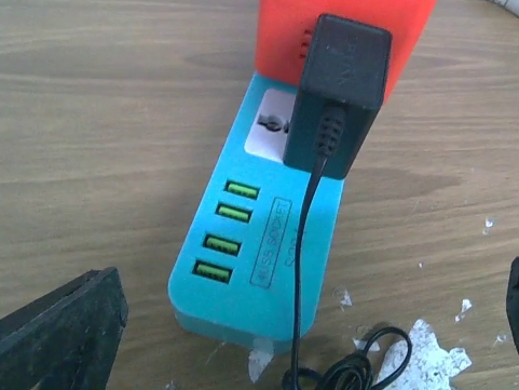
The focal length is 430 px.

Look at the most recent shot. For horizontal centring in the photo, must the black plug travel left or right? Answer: left
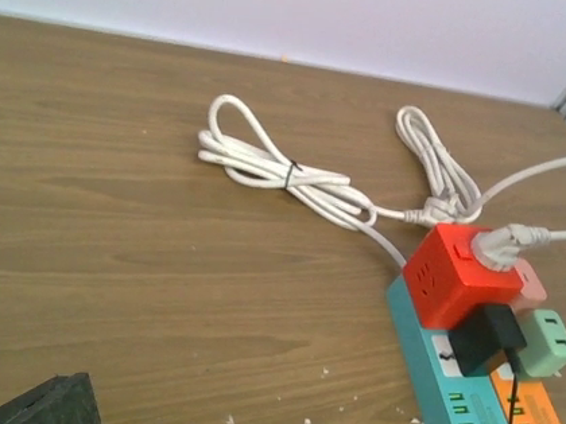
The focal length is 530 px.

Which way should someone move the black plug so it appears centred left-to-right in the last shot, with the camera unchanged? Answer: left
